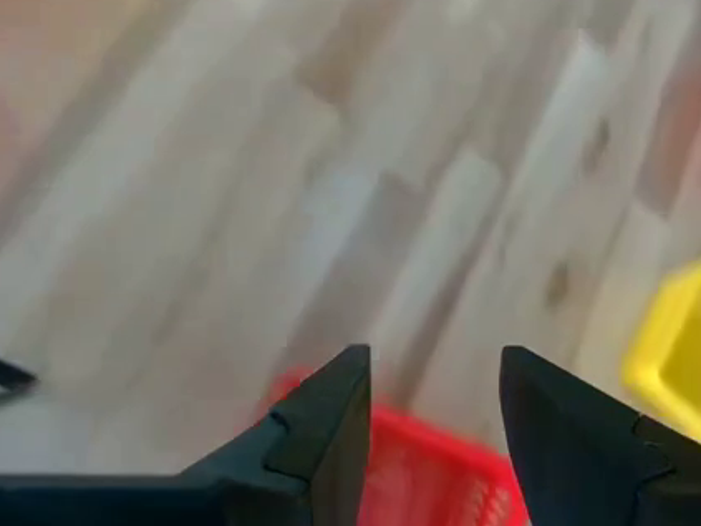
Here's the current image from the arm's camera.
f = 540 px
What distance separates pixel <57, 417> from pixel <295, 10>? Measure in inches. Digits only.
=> 11.4
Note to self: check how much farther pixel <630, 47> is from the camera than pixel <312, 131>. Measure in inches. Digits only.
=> 3.1
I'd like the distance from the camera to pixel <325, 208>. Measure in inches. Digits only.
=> 13.8
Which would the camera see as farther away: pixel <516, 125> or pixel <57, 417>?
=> pixel <516, 125>
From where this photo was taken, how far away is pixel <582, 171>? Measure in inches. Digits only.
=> 15.7
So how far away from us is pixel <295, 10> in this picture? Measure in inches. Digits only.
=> 14.6
